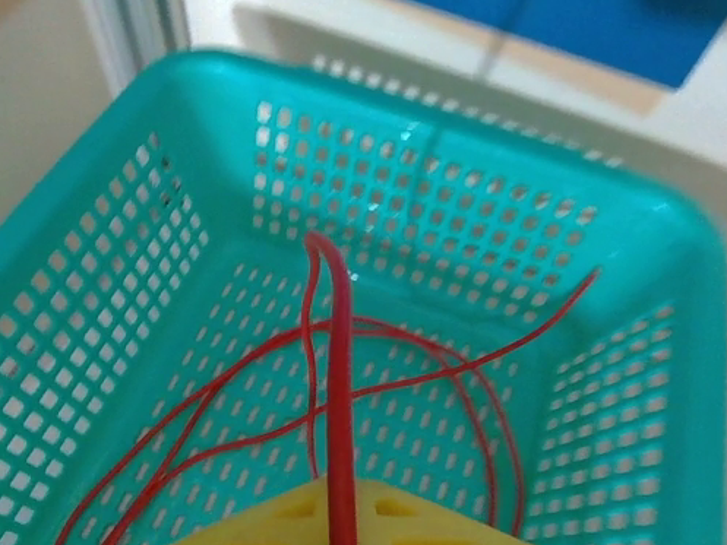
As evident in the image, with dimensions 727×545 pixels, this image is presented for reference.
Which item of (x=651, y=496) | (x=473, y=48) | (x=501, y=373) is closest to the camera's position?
(x=651, y=496)

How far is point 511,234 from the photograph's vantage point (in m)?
0.280

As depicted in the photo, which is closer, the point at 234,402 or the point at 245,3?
the point at 234,402

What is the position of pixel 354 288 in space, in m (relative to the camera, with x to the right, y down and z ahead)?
(-0.005, 0.009, 0.322)

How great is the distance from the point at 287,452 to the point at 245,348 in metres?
0.060

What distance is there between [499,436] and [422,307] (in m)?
0.078

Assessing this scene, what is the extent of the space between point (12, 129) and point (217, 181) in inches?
4.14

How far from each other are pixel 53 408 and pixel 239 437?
0.084 metres

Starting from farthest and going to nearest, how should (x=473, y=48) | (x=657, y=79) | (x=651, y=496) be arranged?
1. (x=473, y=48)
2. (x=657, y=79)
3. (x=651, y=496)

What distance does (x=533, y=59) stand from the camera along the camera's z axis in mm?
269

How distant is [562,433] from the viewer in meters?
0.264

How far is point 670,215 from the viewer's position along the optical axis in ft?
0.795

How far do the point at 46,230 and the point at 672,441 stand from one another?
0.786 ft

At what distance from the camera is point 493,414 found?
0.291m

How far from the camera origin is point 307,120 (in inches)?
10.90

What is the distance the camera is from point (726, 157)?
0.266 m

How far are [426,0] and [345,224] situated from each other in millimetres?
113

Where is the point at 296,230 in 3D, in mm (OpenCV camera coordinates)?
(-38, -23, 322)

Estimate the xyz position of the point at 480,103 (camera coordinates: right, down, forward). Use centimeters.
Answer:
(5.9, -8.5, 29.6)

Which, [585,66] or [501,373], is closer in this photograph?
[585,66]

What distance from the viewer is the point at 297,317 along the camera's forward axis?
31.2 cm

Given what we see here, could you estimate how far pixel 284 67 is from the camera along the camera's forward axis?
0.893 ft
